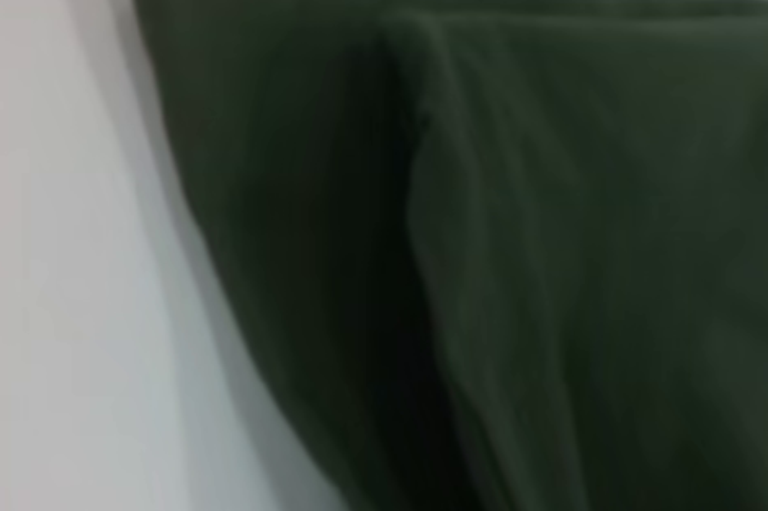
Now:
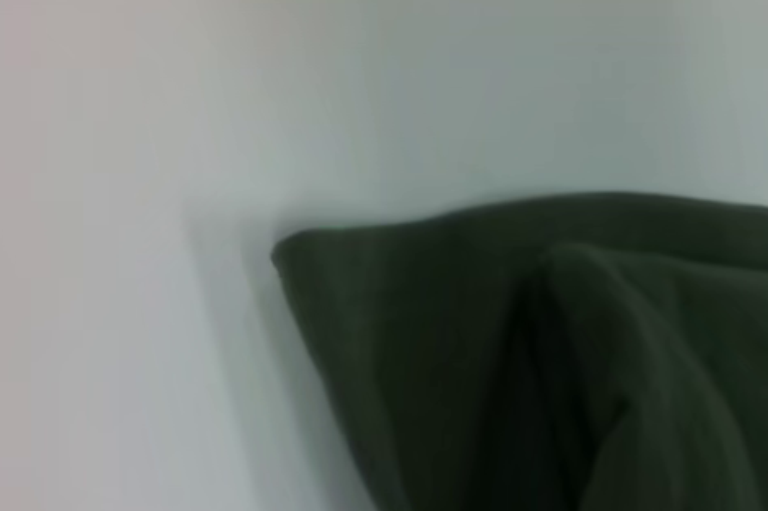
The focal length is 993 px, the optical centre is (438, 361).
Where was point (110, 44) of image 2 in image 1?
[78, 54]
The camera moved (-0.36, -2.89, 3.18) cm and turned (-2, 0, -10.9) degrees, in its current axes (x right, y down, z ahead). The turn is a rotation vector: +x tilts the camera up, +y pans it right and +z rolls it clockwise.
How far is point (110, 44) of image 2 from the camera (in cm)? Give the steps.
In image 1: (78, 54)
Lens distortion: small
Without the rotation = (78, 54) rotated by (2, 0, 10.9) degrees = (142, -48)
Disparity in y = -48 − 44 = -92 px
Pixels from centre = -48 − 361 = -409 px
Depth = (focal length × move down − pixels from centre × move ahead) / disparity = (993 × (-2.89) − (-409) × 3.18) / (-92) = (-2869.77 − (-1300.62)) / (-92) = -1569.15 / (-92) = 17.1 cm
